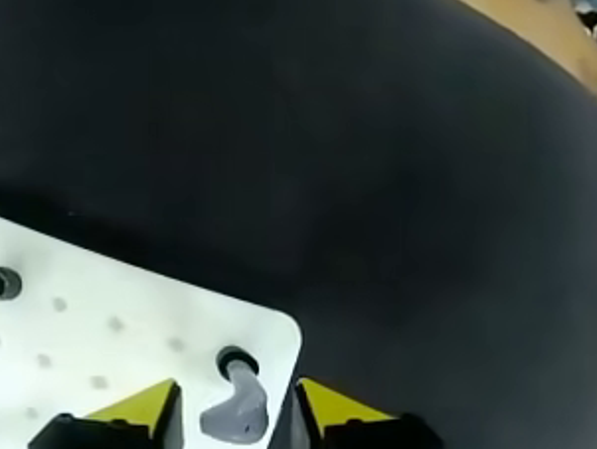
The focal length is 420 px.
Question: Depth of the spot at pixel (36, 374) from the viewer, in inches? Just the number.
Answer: 4.4

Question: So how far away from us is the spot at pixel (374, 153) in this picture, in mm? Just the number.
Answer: 163

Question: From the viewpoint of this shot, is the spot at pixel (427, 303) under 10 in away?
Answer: Yes

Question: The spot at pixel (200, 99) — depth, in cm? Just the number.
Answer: 14.7

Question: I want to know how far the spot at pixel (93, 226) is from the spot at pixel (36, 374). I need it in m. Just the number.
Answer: 0.055

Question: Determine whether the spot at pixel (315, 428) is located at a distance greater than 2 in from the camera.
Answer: Yes

